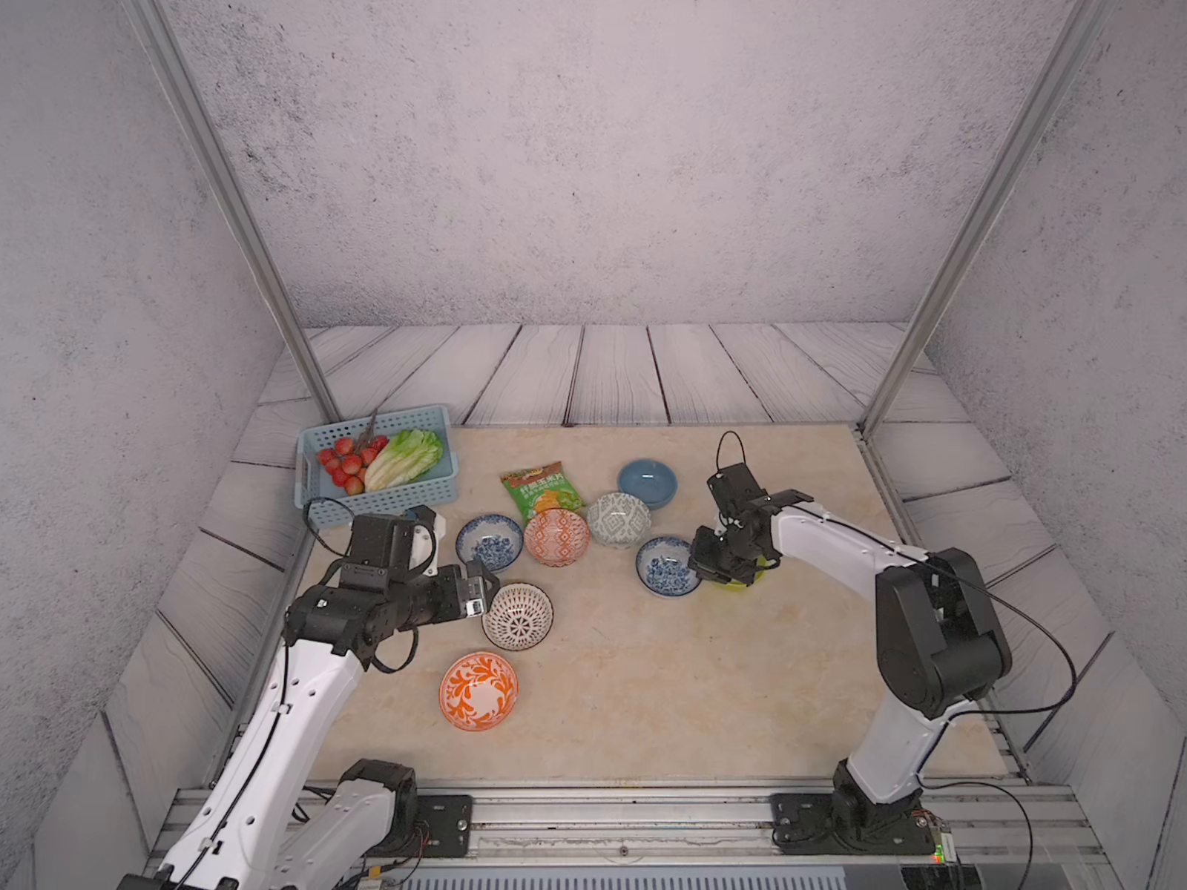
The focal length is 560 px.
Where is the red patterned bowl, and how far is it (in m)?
(554, 536), 1.037 m
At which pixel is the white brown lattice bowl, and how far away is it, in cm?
(518, 618), 93.0 cm
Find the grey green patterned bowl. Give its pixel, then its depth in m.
(619, 519), 1.063 m
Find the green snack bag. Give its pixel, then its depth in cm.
(547, 487), 107.7 cm
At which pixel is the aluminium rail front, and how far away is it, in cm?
(567, 835), 74.3 cm
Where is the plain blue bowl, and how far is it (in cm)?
(653, 482), 110.2 cm
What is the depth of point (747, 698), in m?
0.856
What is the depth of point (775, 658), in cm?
90.4
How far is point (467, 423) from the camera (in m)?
1.270
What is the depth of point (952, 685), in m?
0.486
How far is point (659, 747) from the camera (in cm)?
82.0
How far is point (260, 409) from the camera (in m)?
0.984
